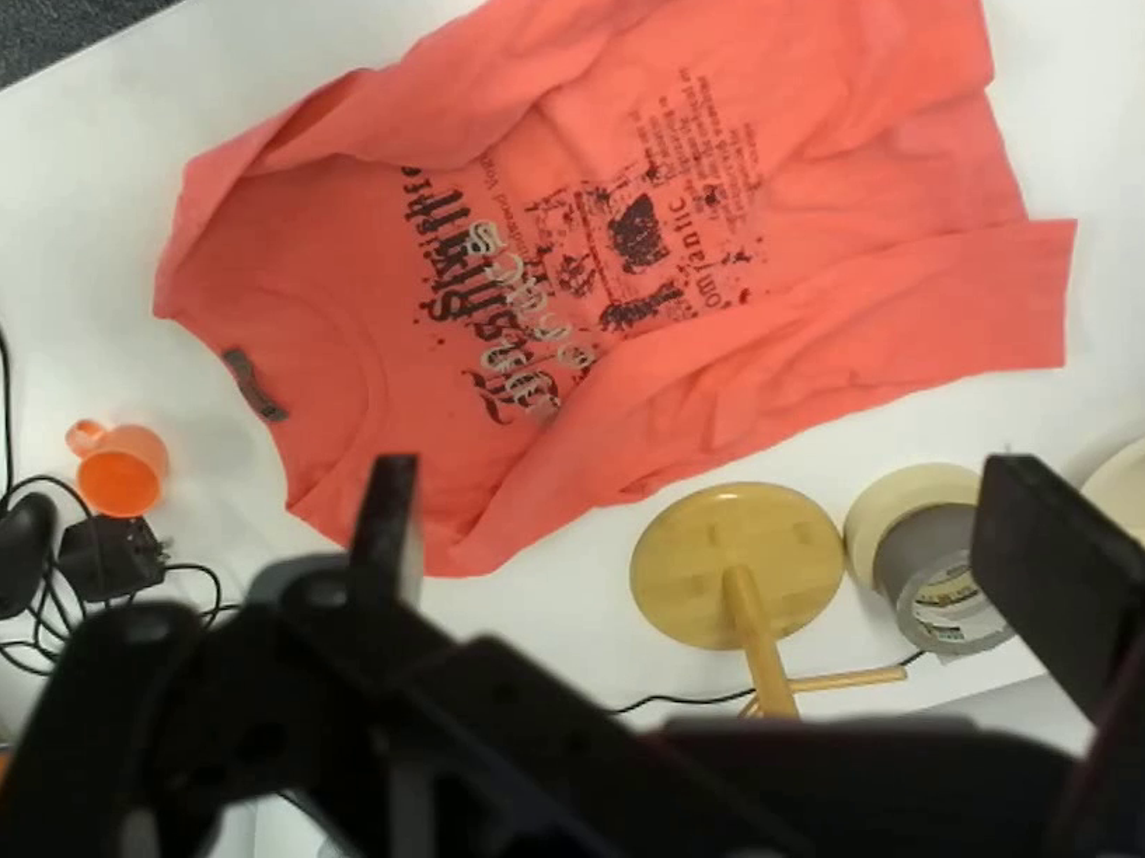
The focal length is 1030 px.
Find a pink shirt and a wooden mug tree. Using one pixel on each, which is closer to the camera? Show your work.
Pink shirt: at (603, 219), depth ≈ 66.4 cm
Wooden mug tree: at (737, 551), depth ≈ 78.9 cm
Compare the depths: 66.4 < 78.9
Closer to the camera: pink shirt
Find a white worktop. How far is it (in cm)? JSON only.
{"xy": [210, 73], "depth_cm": 61.8}
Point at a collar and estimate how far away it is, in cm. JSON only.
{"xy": [356, 373], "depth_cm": 71.2}
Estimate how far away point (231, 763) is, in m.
0.11
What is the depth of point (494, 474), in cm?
74.3
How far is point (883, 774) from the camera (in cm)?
9.0
